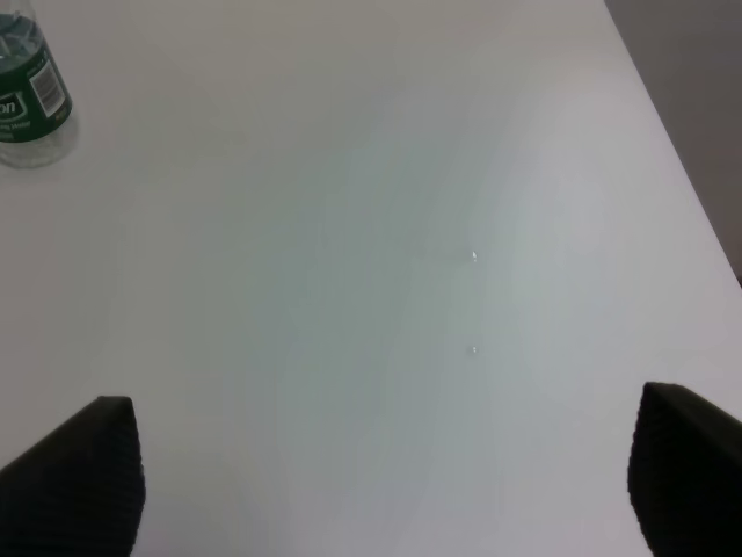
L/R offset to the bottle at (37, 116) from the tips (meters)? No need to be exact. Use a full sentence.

Seen from the wrist camera, the bottle at (37, 116) is offset from the fingertips by 0.21 meters left.

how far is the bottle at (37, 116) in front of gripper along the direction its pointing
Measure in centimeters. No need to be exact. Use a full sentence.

Measured along the approach axis, the fingertips are short of the bottle at (37, 116) by 34 centimeters.

